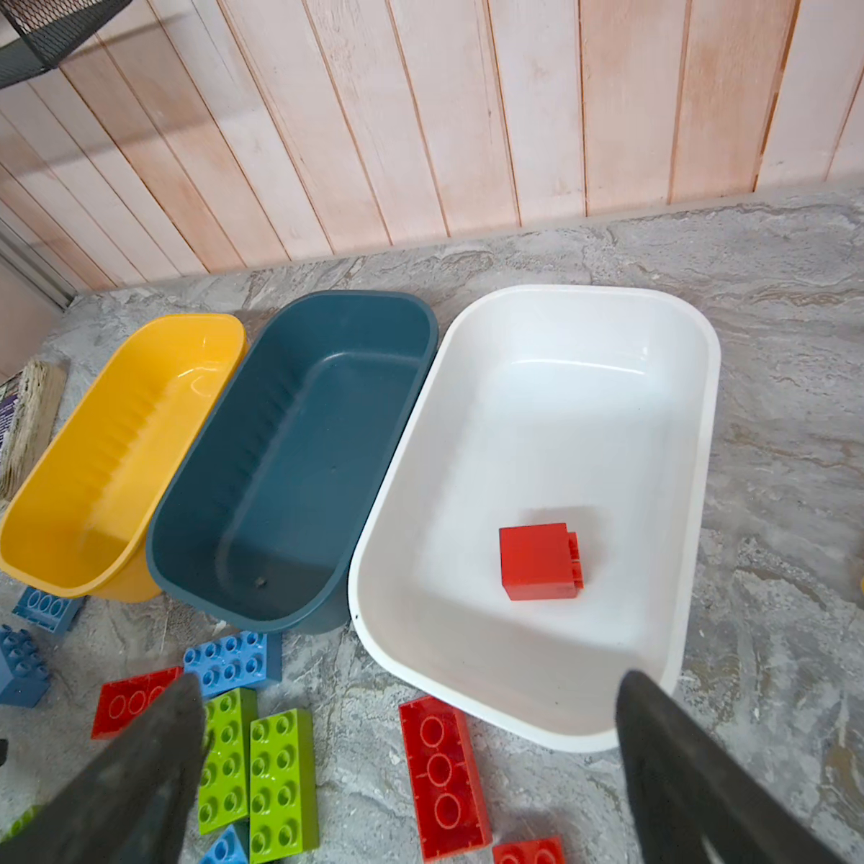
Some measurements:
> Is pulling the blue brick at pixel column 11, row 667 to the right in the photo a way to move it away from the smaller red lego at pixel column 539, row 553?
No.
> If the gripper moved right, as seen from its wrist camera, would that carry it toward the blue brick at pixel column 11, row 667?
No.
